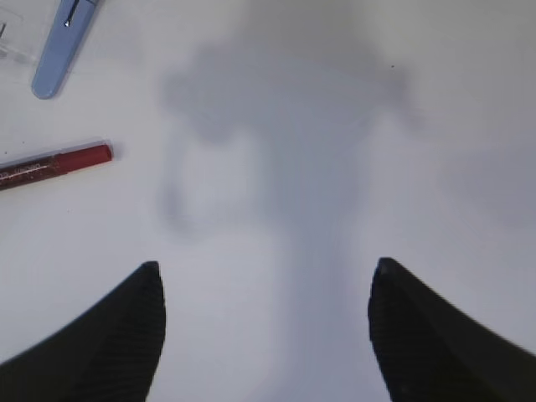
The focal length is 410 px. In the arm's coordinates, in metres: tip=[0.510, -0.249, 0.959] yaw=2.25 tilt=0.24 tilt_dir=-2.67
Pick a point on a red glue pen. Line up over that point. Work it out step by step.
Red glue pen: at (55, 164)
Spot straight below the gripper: (248, 176)
Offset right in the picture: about -0.123 m
Offset up in the picture: about 0.010 m
Picture right, in the arm's axes = (cos(yaw), sin(yaw)) = (cos(2.25), sin(2.25)) = (-0.628, 0.778)
Picture up, in the arm's axes = (-sin(yaw), cos(yaw)) = (-0.778, -0.628)
Move = offset right * picture right + offset up * picture up = -0.123 * (-0.628, 0.778) + 0.010 * (-0.778, -0.628) = (0.069, -0.102) m
New position = tip + move = (0.510, -0.249) + (0.069, -0.102) = (0.579, -0.351) m
Distance to move = sqrt(0.069^2 + (-0.102)^2) = 0.123 m
Lined up before moving (within 0.02 m)? 0.123 >= 0.02, so no
